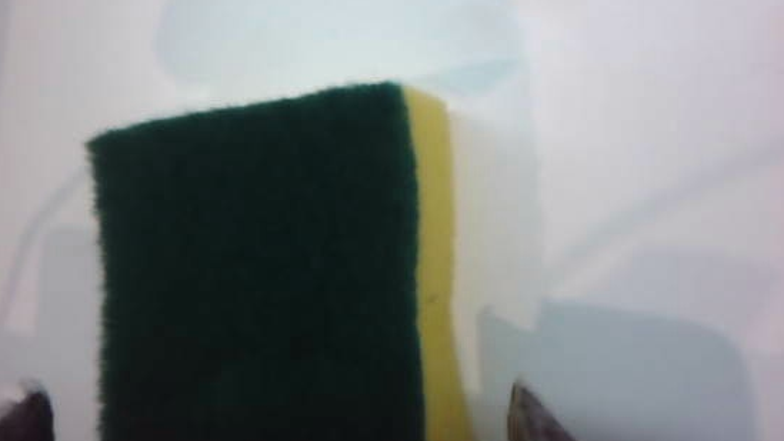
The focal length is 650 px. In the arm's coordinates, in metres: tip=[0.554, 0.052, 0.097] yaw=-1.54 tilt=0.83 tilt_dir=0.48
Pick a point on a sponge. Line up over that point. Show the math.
Sponge: pixel (276, 234)
Going straight down, the gripper lands at: (335, 375)
Error right in the picture ≈ -0.011 m
Error up in the picture ≈ 0.024 m
Picture right, in the arm's axes = (cos(yaw), sin(yaw)) = (cos(-1.54), sin(-1.54)) = (0.031, -1.000)
Picture up, in the arm's axes = (-sin(yaw), cos(yaw)) = (1.000, 0.031)
Move = error right × picture right + error up × picture up = -0.011 × (0.031, -1.000) + 0.024 × (1.000, 0.031) = (0.024, 0.012) m
Target = tip + move = (0.554, 0.052) + (0.024, 0.012) = (0.578, 0.064) m
Distance to move = √(0.024² + 0.012²) = 0.027 m
Lined up before the move (within 0.02 m)? 0.027 ≥ 0.02, so no
